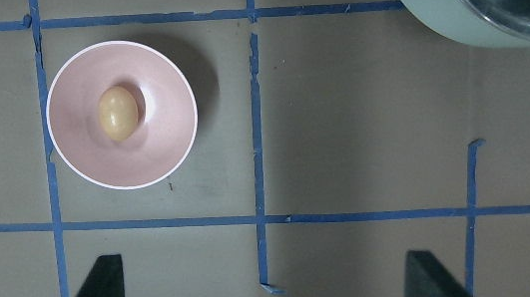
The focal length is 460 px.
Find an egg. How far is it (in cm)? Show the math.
Position in the image: (117, 104)
Edges: (106, 90), (129, 136)
Size in pixels = sqrt((129 - 106)**2 + (136 - 90)**2) = 51 px
Real size ~ 5.3 cm
Distance = focal length * real size / size in pixels = 460 * 5.3 / 51 = 47.8 cm
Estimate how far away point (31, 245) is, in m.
0.55
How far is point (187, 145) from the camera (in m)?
0.46
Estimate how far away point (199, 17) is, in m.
0.50
